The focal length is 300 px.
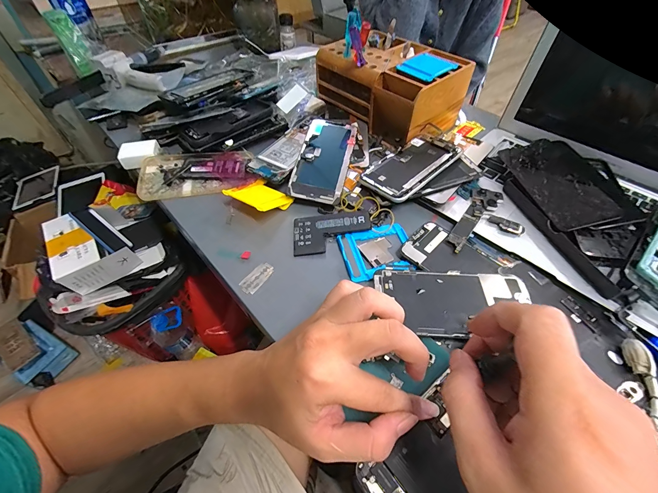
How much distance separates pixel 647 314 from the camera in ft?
0.96

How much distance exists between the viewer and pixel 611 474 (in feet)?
0.36

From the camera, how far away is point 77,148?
1.73m

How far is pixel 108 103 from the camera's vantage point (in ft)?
1.84

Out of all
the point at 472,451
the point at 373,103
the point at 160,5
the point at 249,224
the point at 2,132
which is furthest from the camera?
the point at 2,132

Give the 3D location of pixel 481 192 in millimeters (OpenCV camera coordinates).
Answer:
(199, -70, 392)

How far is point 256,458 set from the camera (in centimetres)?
41.0

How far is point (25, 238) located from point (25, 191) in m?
0.40

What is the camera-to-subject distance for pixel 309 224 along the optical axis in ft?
1.25

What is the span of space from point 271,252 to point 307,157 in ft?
0.51

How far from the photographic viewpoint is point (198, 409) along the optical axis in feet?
0.81

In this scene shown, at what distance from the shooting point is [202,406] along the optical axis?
24.7cm

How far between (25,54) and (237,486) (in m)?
2.13

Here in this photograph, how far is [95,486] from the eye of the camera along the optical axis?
79.0 centimetres

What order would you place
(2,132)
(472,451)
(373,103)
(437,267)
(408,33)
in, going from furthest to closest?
(2,132), (408,33), (373,103), (437,267), (472,451)

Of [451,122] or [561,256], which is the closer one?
[561,256]

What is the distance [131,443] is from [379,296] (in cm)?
27.6

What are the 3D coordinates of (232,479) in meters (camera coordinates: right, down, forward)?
(-0.125, 0.302, 0.389)

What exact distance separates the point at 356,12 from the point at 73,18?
596mm

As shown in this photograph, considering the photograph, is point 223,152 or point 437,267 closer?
point 437,267

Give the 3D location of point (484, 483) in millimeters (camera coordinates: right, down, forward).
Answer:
(71, 109, 138)

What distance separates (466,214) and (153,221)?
2.597 ft

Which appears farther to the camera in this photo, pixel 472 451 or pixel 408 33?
pixel 408 33
